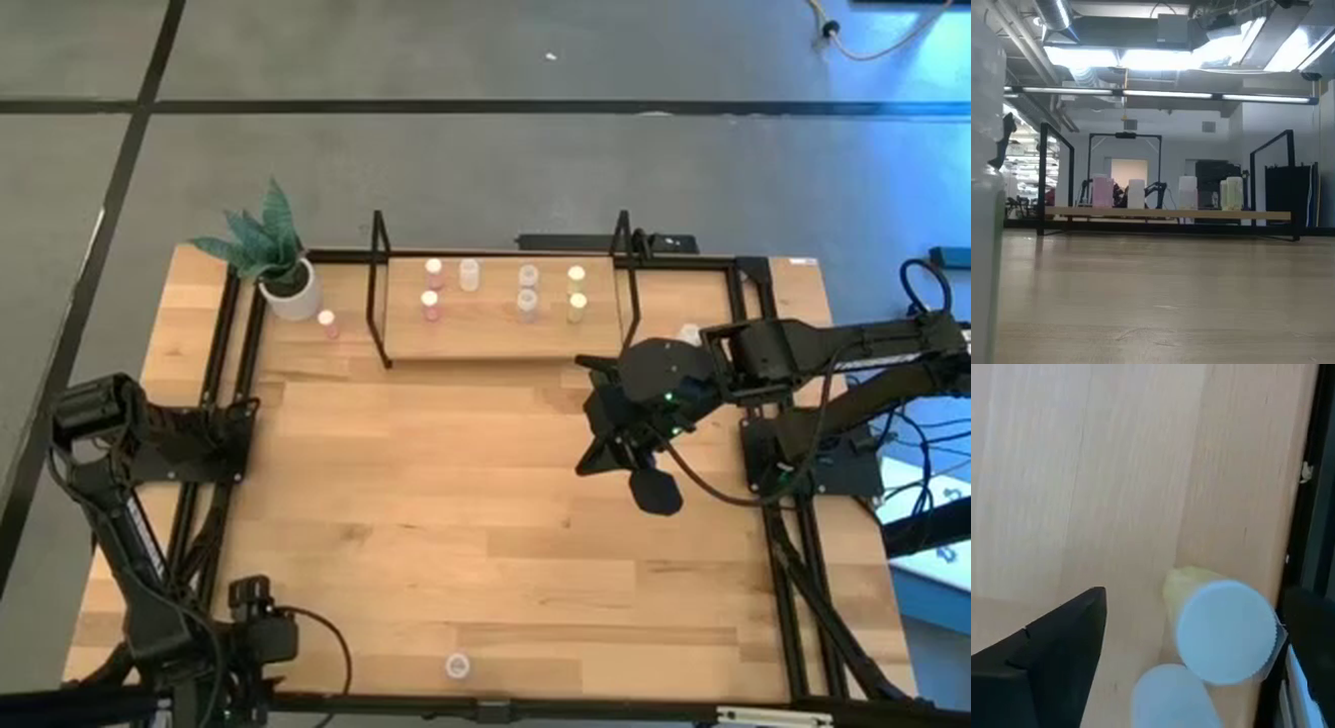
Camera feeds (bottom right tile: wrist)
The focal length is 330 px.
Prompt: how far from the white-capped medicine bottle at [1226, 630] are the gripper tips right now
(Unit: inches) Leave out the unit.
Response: 1.0

